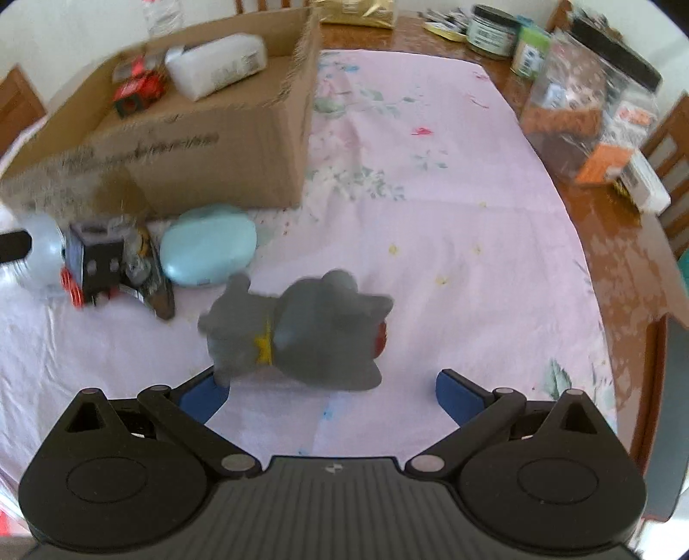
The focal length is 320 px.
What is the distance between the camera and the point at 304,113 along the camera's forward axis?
0.620 ft

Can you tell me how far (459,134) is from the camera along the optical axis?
0.233 m

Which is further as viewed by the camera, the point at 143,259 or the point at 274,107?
the point at 143,259

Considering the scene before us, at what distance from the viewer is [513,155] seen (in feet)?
0.736

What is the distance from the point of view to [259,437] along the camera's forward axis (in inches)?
5.50

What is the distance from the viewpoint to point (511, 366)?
152mm

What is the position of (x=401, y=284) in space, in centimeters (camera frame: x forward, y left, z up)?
(17.3, -3.7, 0.6)

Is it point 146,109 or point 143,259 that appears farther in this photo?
point 146,109

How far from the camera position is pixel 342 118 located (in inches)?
9.45

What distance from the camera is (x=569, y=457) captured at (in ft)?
0.155

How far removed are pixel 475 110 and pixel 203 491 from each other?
340mm

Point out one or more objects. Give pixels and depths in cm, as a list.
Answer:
- red toy block [138,92]: 22.6 cm
- open cardboard box [215,172]: 15.8 cm
- pale blue case [206,250]: 16.1 cm
- white plastic container [215,64]: 22.0 cm

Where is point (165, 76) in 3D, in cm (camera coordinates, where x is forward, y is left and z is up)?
(25.1, 18.2, 23.7)

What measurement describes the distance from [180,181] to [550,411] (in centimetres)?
20.1

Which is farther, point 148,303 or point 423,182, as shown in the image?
point 423,182

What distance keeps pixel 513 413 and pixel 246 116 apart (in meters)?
0.155

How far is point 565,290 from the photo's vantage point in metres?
0.170

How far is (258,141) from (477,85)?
0.294 m
